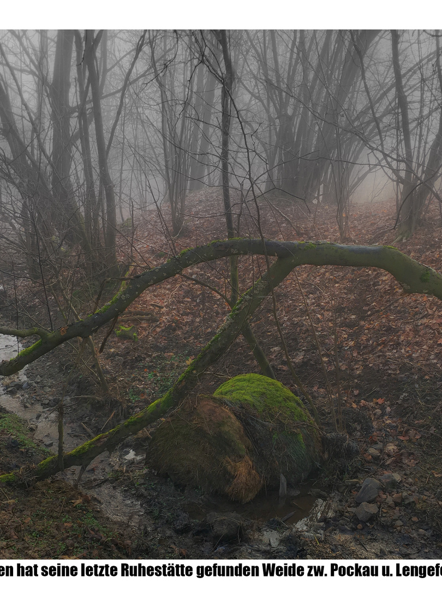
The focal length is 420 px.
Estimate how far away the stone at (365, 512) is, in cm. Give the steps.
Edges: (354, 511), (378, 511)
Actual size ≈ 21.9 cm
Size in the image = 378 - 354 = 24 px
Depth = focal length * actual size / size in the image = 420 * 21.9 / 24 = 383.2 cm
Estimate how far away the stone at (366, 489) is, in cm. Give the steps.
Edges: (373, 478), (359, 504)
Actual size ≈ 28.8 cm
Size in the image = sqrt((373 - 359)^2 + (504 - 478)^2) = 30 px
Depth = focal length * actual size / size in the image = 420 * 28.8 / 30 = 403.2 cm
